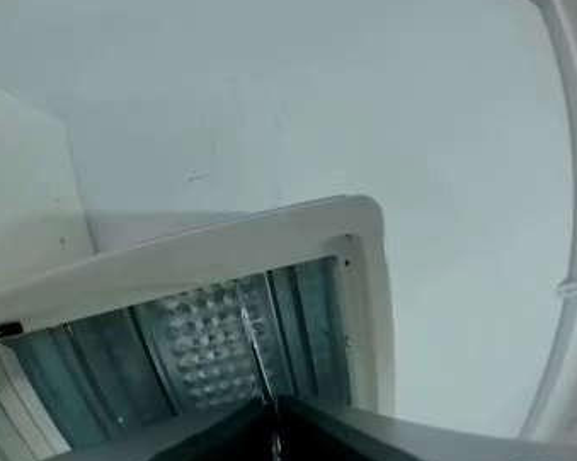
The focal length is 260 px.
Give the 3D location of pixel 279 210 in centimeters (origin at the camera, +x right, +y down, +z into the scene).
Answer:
(-0.4, -1.0, 11.9)

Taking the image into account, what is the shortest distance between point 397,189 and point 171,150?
35.5 cm

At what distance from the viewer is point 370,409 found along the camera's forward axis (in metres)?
0.141

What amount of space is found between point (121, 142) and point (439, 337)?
68.6cm

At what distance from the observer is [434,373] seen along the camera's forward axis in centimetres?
50.7

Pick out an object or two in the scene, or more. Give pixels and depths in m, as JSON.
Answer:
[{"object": "oven", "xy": [215, 254], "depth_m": 0.111}]

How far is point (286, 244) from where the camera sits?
0.120 meters

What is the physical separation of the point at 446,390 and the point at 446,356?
0.123m

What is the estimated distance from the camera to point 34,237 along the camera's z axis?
184 mm

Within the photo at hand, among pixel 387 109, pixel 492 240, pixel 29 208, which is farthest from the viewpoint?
pixel 492 240

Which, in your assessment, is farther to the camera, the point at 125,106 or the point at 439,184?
the point at 439,184

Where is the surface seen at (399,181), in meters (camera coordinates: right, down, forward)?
(0.187, -0.086, 0.424)

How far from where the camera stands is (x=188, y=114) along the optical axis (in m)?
0.323

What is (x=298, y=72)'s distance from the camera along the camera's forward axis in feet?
1.188

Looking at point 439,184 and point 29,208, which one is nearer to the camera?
point 29,208

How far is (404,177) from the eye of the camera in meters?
0.426

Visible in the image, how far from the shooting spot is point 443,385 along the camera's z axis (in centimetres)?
52.4

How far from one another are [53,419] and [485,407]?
1.071m
